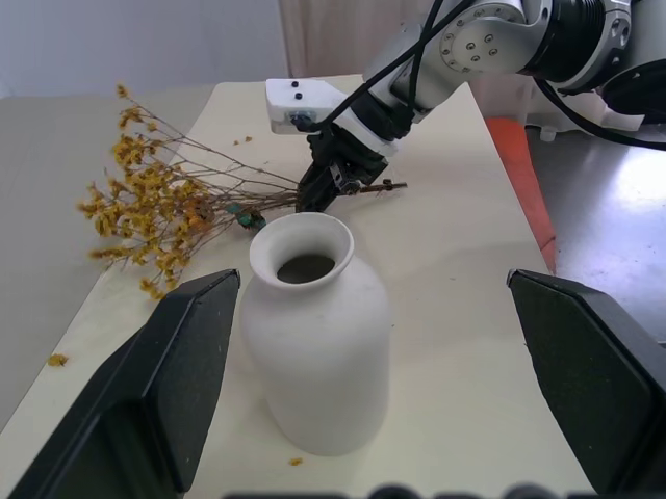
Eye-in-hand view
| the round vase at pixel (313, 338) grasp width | 6.9 centimeters |
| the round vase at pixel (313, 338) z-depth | 17.8 centimeters |
